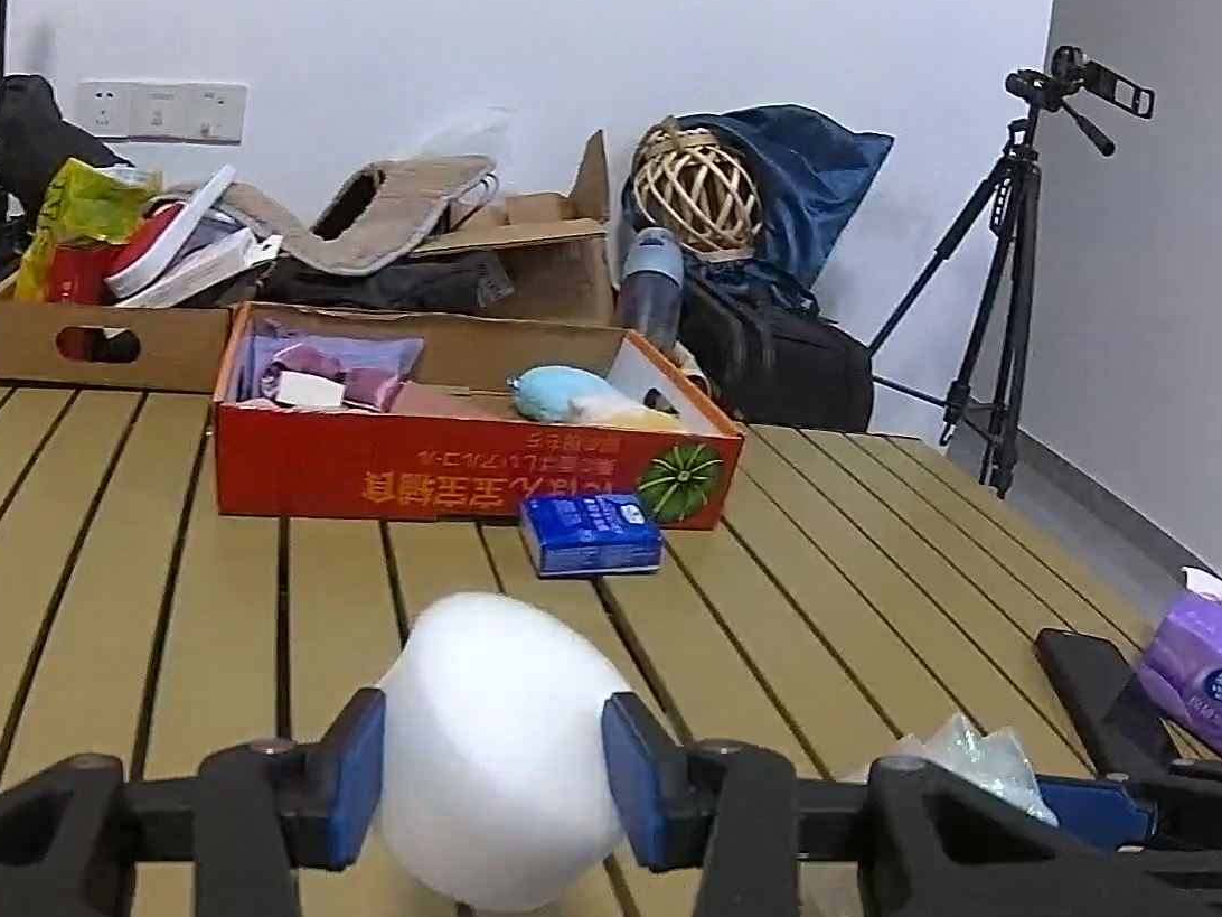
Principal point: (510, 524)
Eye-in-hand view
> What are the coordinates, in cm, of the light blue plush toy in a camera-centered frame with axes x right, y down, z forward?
(4.5, -9.1, 65.0)
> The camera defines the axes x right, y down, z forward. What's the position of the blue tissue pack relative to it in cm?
(5.4, 1.6, 47.8)
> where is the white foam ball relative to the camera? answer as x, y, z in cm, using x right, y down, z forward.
(0.0, 4.1, 13.9)
